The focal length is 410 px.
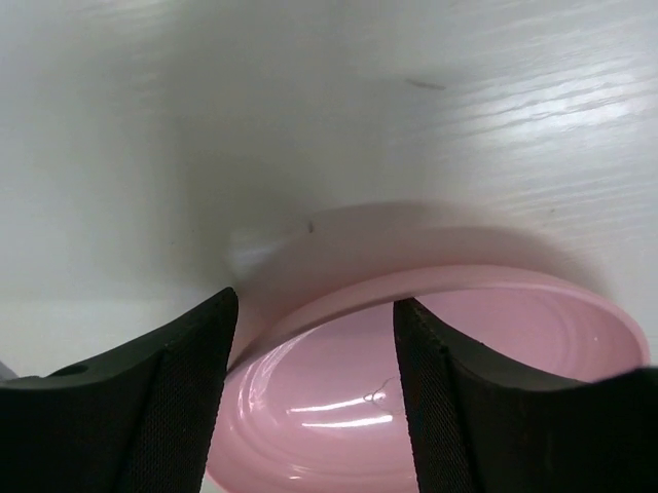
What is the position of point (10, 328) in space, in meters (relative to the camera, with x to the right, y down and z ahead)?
(-0.120, 0.029, 0.151)

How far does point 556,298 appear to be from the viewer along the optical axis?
0.506ft

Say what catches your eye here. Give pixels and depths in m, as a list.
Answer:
- pink plate [473, 316]: 0.158 m

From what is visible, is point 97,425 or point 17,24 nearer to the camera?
point 97,425

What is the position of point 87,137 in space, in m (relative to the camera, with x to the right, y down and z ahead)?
(-0.065, -0.031, 0.108)

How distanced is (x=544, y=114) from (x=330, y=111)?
0.207 ft

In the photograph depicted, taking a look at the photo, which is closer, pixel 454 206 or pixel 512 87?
pixel 512 87

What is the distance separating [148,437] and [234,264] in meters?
0.070

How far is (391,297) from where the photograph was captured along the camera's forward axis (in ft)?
0.465

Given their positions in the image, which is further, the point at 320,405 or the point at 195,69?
the point at 320,405

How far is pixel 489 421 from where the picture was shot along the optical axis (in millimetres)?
60

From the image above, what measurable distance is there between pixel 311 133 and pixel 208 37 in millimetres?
35

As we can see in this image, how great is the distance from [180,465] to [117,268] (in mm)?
72

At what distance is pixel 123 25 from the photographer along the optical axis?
3.65 inches

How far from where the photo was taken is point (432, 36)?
0.101 m

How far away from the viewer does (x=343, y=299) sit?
0.482 ft

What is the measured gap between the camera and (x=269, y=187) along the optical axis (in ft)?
0.407

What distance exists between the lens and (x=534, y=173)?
13.0 centimetres
